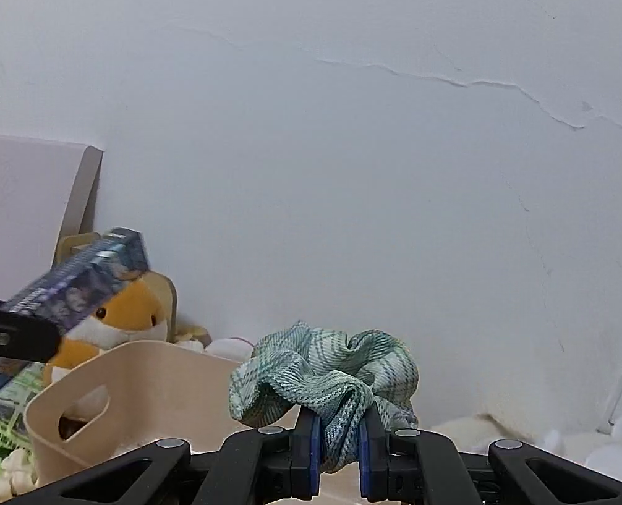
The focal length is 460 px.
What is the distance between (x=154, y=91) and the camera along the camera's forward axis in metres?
0.62

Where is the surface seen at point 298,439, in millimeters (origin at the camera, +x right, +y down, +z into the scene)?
(-3, 44, 102)

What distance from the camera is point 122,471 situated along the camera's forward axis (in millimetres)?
77

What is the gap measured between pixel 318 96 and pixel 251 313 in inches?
11.56

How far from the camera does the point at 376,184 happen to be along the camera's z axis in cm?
53.9

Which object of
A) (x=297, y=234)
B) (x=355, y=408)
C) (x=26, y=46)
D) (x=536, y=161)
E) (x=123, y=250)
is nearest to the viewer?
(x=355, y=408)

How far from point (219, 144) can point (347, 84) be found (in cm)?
18.5

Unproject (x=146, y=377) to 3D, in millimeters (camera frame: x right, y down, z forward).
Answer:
(-171, 124, 440)

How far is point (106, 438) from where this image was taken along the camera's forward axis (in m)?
0.39

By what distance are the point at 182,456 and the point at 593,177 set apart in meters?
0.53

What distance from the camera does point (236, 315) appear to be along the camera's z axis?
61.5cm

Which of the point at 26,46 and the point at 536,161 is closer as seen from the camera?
the point at 536,161

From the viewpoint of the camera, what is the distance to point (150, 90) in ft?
2.05

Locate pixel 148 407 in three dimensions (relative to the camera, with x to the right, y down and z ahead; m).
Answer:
(-0.173, 0.158, 0.445)

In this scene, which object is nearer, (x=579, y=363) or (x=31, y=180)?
(x=579, y=363)

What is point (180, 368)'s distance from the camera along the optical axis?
0.44 m

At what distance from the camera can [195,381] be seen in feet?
1.44

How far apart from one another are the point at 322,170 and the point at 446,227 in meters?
0.16

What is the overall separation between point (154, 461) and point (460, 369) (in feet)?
1.66

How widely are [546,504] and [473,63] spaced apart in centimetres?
52.5

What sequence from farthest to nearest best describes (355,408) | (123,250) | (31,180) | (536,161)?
(31,180) > (536,161) > (123,250) > (355,408)

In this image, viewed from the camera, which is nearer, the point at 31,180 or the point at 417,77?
the point at 417,77

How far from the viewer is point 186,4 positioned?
594mm
